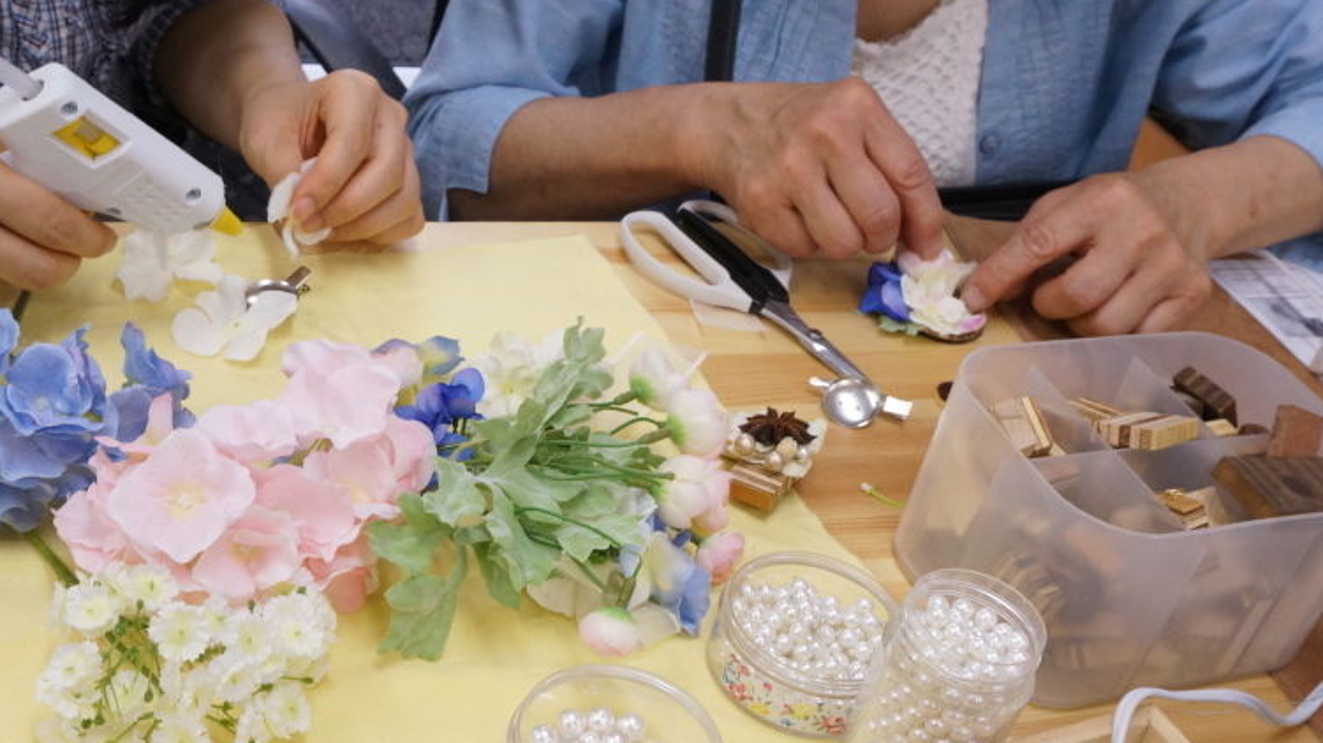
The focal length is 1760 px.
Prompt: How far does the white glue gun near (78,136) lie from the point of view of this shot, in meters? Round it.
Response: 0.65m or so.

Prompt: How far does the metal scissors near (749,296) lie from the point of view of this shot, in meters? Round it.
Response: 0.82m or so.

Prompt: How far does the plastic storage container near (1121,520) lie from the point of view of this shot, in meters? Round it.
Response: 0.65m or so.

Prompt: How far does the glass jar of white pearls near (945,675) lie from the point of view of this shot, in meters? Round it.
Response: 0.57m or so.

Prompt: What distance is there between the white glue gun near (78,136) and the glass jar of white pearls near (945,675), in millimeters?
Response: Approximately 367mm.

